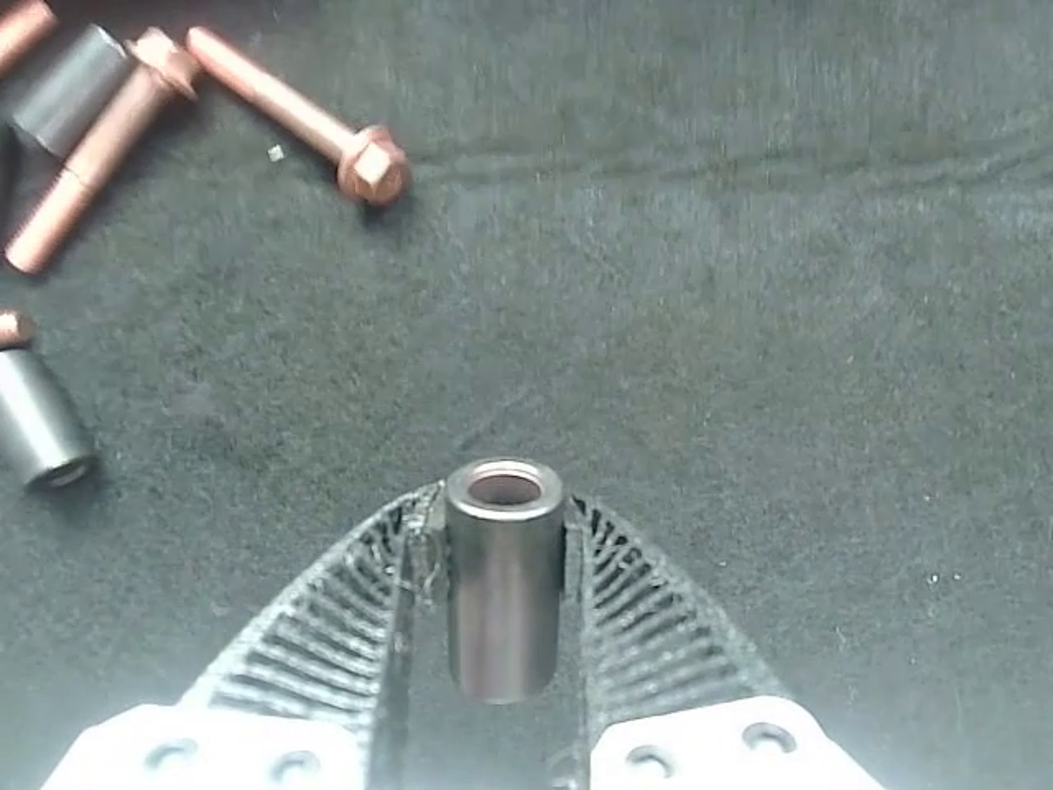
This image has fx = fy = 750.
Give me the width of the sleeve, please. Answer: About 19 mm
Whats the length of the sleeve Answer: About 41 mm
